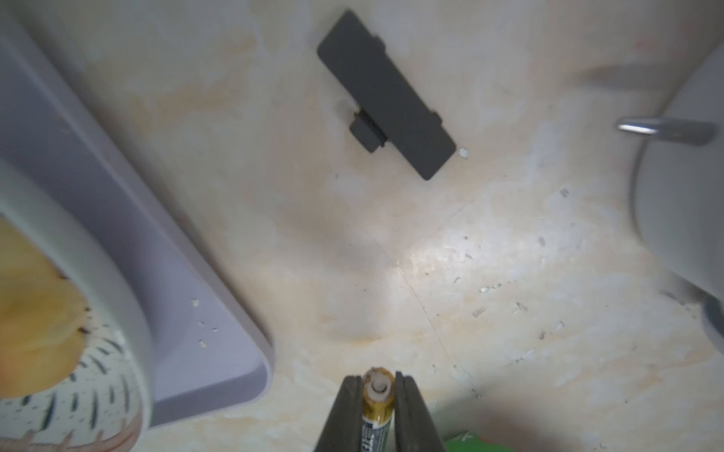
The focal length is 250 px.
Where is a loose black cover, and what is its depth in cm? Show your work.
Pixel: (385, 97)
Opposite edges: (351, 122), (406, 80)
Span in the image = √((406 - 351)² + (122 - 80)²) = 69 px
Real span ≈ 2.2 cm
Distance from the camera = focal length × real span / span in the image = 250 × 2.2 / 69 = 8.0 cm
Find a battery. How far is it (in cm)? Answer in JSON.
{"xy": [377, 394], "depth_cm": 8.8}
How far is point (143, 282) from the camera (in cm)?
12.2
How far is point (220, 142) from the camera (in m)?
0.098
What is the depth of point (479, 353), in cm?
14.0
